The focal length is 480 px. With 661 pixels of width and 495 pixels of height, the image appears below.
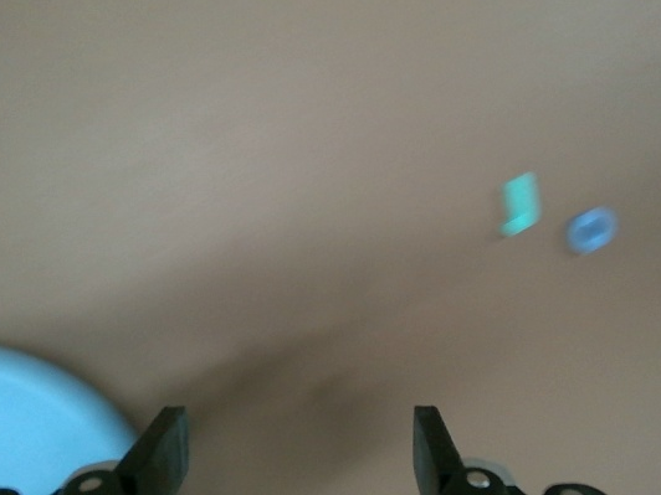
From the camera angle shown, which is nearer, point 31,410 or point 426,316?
point 31,410

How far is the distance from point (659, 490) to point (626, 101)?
0.865ft

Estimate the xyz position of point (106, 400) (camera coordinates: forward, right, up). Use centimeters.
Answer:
(24.4, -11.4, -7.8)

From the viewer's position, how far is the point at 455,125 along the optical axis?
0.936 feet

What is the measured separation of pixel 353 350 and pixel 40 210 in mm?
180

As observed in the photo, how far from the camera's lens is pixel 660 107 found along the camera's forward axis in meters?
0.317

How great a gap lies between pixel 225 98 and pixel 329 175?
70 millimetres

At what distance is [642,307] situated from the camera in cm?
32.0

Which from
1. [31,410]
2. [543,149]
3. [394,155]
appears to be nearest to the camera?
[31,410]

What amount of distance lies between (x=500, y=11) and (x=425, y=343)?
205 millimetres

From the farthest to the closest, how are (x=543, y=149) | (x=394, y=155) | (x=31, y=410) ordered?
(x=543, y=149), (x=394, y=155), (x=31, y=410)

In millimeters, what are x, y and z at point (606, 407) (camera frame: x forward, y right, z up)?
(315, 182, -106)

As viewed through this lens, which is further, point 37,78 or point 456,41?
point 456,41

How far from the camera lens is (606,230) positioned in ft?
1.013

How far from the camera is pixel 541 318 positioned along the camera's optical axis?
11.92 inches

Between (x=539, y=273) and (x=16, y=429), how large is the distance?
0.300 meters

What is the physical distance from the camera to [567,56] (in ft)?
0.985

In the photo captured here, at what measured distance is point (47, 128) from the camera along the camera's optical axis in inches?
9.34

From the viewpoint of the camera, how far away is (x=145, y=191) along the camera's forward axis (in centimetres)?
24.8

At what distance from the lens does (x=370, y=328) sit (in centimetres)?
27.8

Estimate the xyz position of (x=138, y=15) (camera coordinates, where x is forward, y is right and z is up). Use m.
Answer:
(0.244, -0.099, 0.119)

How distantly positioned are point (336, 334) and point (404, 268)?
0.055 m

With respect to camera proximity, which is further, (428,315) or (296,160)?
(428,315)
